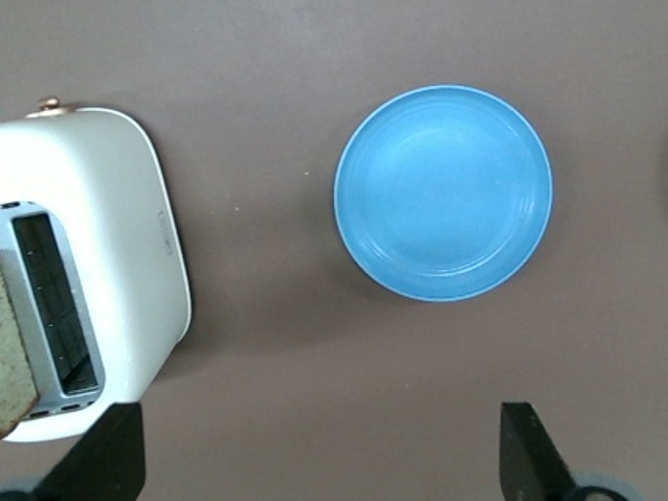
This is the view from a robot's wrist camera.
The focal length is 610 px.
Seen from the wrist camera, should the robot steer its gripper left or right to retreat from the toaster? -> right
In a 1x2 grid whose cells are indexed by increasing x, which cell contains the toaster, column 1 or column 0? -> column 0
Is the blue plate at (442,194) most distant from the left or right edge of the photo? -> left
